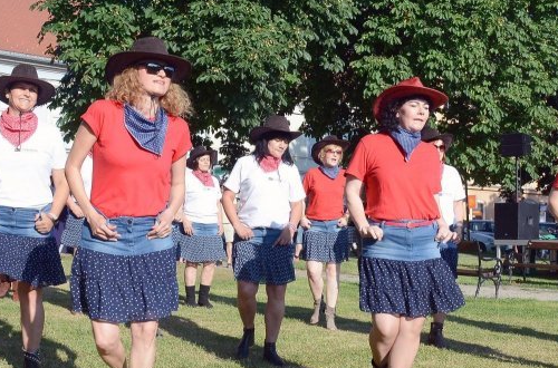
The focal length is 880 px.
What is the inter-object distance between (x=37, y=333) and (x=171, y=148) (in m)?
2.15

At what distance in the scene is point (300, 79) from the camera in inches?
919

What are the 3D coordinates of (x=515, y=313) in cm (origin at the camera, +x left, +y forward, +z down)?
(-327, 1206, 180)

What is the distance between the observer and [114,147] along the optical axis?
15.6ft

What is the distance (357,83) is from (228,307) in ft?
47.5

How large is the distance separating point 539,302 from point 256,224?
24.2 feet

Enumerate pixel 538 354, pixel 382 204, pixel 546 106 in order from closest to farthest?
pixel 382 204, pixel 538 354, pixel 546 106

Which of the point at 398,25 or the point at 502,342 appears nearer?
the point at 502,342

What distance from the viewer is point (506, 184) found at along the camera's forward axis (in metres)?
26.9

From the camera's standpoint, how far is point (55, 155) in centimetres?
632

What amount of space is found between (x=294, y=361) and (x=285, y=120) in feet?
7.06

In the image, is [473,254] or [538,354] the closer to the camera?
[538,354]

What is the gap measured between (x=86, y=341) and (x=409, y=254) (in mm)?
3869

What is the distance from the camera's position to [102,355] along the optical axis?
193 inches

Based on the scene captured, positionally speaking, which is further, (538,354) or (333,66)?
(333,66)

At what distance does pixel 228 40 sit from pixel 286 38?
1.60 m

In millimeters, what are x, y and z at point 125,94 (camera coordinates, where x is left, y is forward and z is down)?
(842, 4860, -492)

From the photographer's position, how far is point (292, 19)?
806 inches

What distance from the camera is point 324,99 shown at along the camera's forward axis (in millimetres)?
26847

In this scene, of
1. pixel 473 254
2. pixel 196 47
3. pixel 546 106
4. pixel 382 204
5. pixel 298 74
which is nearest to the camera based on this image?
pixel 382 204

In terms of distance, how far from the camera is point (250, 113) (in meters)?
19.7

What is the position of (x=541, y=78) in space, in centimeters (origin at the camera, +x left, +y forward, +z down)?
(-743, 2491, -298)

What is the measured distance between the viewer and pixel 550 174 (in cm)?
3117
